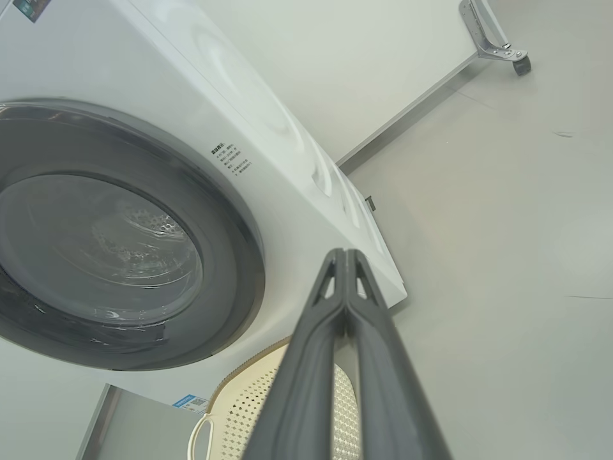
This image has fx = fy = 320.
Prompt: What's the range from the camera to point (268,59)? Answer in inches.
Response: 37.3

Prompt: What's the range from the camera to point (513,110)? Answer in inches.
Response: 32.2

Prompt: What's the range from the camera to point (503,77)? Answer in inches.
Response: 37.4

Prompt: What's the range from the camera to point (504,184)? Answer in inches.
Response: 26.8

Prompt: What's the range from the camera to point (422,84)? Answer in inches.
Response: 40.9

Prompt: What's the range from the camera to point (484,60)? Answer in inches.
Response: 43.5

